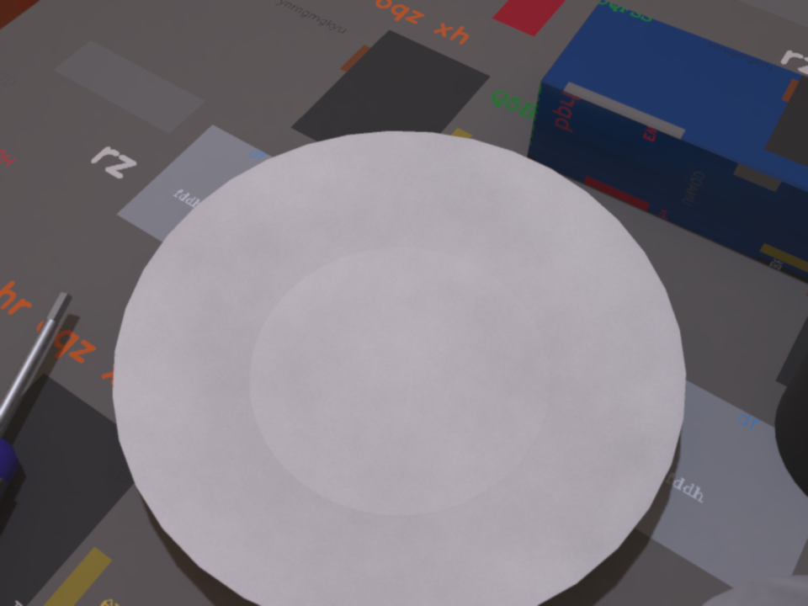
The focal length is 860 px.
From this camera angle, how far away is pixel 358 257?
0.921 feet

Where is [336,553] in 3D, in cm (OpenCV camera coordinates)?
(-1.7, 6.4, 22.2)

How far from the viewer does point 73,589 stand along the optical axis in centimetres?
22.9

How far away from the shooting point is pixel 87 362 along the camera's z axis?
265 mm

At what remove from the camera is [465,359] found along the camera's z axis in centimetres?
26.1

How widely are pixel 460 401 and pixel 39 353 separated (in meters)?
0.124

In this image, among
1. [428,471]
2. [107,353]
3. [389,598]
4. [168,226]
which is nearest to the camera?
[389,598]

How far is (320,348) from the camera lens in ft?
0.861

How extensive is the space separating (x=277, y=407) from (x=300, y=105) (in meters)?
0.126

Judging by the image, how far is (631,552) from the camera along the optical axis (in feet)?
0.767

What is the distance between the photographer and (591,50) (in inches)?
11.14

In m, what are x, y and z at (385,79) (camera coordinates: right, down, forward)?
(-0.007, -0.085, 0.330)

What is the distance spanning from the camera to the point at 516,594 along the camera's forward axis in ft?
0.682

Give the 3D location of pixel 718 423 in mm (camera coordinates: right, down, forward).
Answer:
(92, 35, 254)

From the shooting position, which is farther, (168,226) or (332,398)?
(168,226)

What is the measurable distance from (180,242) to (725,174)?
0.168m

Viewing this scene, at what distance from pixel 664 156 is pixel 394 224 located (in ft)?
0.290

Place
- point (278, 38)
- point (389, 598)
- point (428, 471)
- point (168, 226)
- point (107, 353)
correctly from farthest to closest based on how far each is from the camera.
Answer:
point (278, 38)
point (168, 226)
point (107, 353)
point (428, 471)
point (389, 598)

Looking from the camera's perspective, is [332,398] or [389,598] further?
[332,398]

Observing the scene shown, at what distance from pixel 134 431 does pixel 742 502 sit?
0.168 meters

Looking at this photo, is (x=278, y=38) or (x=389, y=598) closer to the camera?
(x=389, y=598)

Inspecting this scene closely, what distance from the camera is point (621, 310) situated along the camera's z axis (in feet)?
0.840

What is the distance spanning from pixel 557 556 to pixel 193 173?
0.180 metres
